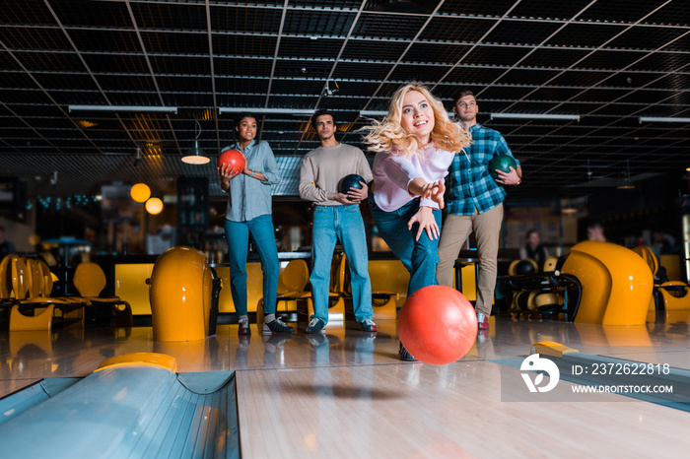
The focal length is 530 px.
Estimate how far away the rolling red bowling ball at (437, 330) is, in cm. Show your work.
Opposite edges: (397, 326), (477, 326)
Real size ≈ 20.7 cm
Size in the image = 477 - 397 = 80 px
Distance = focal length · real size / size in the image = 530 · 20.7 / 80 = 137.1 cm
